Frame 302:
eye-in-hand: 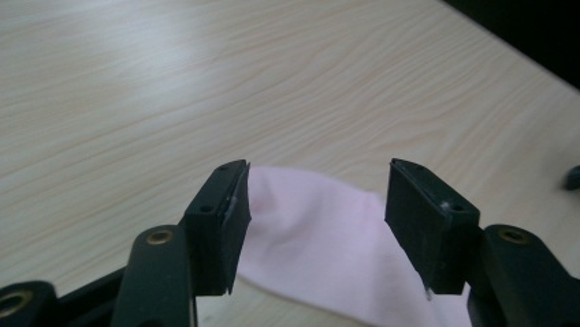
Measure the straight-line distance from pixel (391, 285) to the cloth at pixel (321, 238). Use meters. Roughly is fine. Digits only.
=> 0.05
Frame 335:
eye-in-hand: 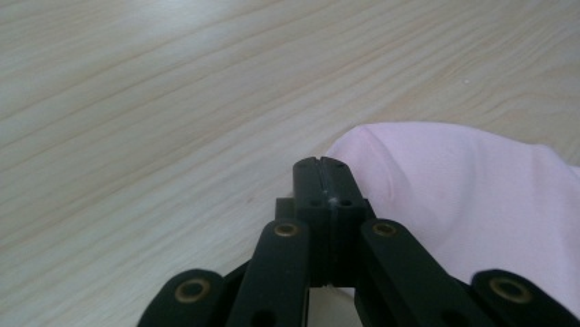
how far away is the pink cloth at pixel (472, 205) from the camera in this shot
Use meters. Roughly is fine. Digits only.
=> 0.12
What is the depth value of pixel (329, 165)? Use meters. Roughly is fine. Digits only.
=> 0.10
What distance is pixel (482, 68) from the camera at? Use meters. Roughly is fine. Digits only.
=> 0.15
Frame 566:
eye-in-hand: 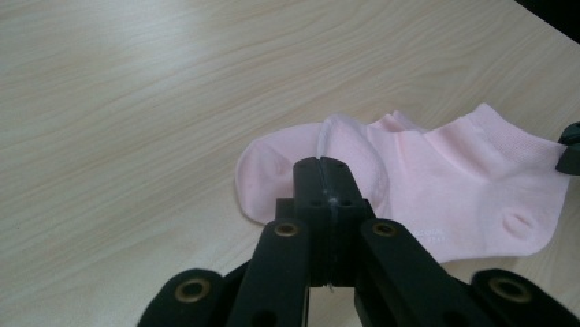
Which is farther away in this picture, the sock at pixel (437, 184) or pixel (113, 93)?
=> pixel (113, 93)
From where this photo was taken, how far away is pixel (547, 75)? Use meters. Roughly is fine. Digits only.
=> 0.34
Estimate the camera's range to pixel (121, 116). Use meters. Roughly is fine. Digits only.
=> 0.21
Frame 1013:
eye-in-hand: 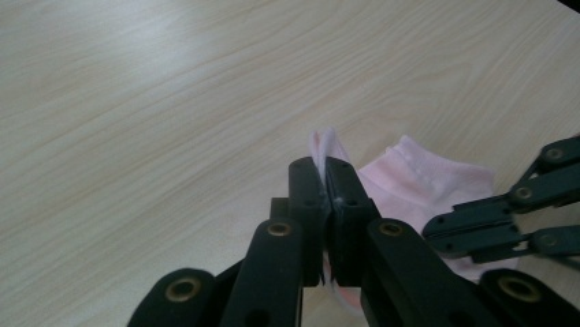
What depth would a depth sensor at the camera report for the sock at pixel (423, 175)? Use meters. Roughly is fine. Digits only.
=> 0.19
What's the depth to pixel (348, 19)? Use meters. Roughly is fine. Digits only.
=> 0.28
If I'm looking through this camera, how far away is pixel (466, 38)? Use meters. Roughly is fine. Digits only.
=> 0.29
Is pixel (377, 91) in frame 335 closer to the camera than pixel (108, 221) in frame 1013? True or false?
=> true
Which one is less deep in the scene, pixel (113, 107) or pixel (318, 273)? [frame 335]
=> pixel (318, 273)
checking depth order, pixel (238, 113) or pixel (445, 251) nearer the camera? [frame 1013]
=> pixel (445, 251)
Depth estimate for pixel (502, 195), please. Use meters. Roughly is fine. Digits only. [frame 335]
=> 0.13
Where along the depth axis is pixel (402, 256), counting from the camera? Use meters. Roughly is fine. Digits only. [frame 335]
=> 0.06
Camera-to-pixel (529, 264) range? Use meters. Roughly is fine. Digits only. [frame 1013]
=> 0.18
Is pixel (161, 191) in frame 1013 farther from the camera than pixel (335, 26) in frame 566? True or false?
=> false
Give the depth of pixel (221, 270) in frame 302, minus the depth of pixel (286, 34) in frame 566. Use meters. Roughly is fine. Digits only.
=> -0.21
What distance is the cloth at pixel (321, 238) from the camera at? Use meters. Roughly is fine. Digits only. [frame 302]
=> 0.18
